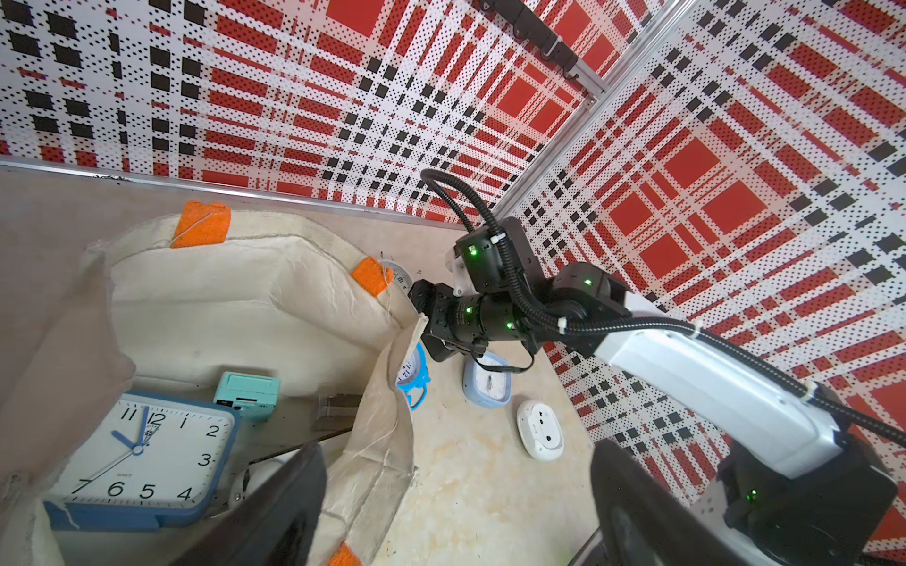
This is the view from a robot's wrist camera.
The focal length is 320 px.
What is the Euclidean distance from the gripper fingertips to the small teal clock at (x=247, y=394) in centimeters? 35.6 centimetres
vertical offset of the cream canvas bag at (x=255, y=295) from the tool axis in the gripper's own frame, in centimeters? 8.6 centimetres down
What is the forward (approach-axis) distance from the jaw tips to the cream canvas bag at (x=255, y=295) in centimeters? 24.6 centimetres
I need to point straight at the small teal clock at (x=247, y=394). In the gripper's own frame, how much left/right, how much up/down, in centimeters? 23.4 centimetres to the left and 17.8 centimetres down
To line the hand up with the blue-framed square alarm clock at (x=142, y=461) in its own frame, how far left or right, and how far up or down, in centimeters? 30.0 centimetres to the left and 19.2 centimetres down
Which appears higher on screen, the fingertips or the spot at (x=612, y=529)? the fingertips
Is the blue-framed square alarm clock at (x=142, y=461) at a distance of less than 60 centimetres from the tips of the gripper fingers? yes
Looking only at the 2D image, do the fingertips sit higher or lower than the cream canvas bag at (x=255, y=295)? lower
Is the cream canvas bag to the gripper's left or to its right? left
